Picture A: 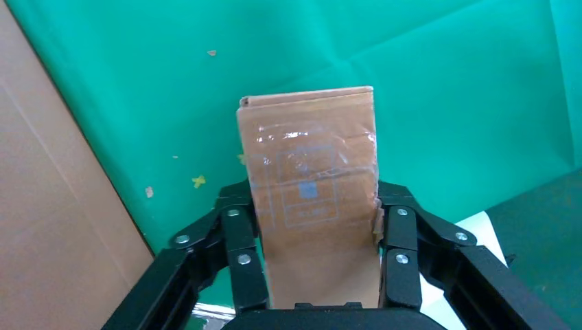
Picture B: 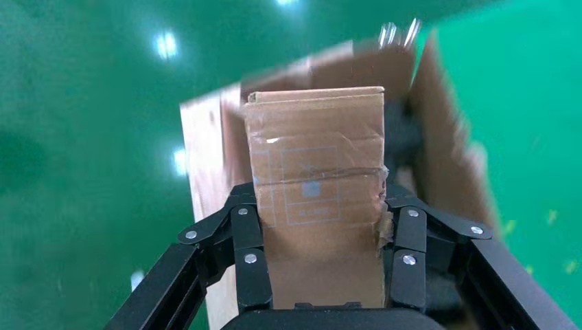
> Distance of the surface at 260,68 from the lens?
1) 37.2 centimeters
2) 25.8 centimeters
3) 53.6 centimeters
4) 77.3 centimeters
3
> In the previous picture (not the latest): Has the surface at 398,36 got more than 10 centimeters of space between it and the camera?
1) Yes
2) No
1
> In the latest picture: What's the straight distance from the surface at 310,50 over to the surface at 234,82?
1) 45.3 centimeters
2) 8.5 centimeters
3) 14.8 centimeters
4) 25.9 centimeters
3
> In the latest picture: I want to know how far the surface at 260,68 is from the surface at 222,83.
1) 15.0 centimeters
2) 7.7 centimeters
2
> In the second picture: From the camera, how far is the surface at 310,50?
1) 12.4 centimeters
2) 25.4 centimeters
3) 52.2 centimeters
3
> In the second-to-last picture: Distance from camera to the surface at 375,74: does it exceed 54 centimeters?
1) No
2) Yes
1
